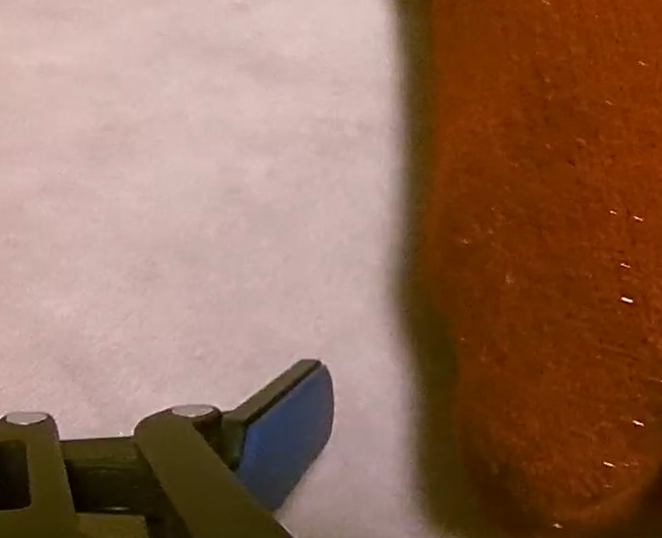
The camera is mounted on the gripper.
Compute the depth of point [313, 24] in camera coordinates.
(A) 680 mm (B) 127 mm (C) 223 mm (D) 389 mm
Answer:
C
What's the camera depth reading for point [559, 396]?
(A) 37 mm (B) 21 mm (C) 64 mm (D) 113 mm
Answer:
D
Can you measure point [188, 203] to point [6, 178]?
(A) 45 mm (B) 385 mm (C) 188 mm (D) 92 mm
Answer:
A
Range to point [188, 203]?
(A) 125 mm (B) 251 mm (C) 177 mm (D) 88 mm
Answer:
C
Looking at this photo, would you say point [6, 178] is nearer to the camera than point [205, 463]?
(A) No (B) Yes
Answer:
A
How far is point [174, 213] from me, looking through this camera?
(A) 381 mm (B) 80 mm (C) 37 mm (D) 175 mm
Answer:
D
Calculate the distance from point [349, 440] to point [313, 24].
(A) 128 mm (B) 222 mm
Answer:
A
